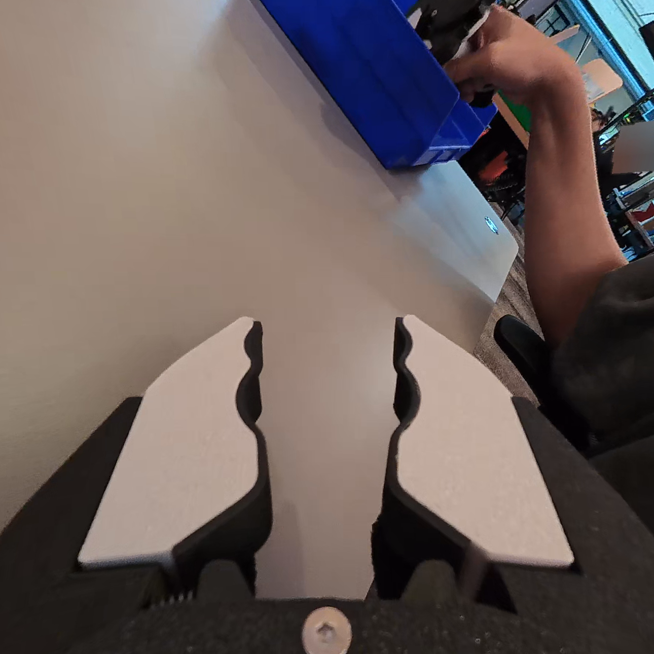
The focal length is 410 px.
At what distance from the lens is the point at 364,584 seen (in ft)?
0.585

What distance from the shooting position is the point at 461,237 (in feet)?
1.732

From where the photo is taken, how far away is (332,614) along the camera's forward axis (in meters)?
0.049

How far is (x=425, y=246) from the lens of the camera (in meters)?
0.430

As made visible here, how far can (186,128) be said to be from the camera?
268mm

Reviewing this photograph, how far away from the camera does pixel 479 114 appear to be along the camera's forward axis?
1.881ft

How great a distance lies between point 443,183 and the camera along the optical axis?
23.60 inches

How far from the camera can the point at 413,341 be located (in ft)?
0.364

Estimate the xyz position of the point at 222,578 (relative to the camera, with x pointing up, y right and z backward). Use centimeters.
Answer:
(-3.6, -1.4, -5.6)

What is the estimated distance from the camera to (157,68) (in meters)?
0.282
